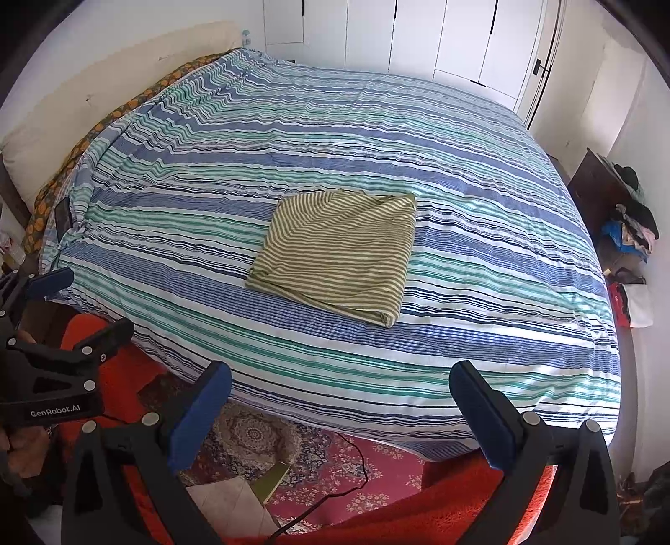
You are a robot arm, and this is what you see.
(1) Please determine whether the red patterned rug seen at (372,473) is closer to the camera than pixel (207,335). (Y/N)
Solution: N
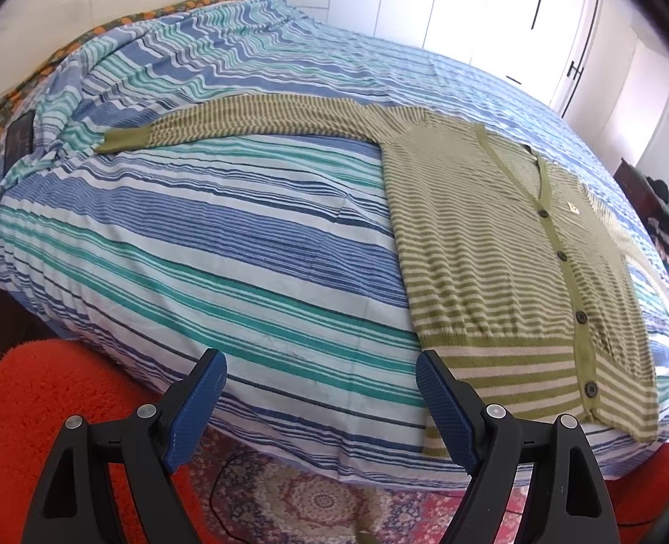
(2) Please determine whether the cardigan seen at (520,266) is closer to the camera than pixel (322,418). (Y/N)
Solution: N
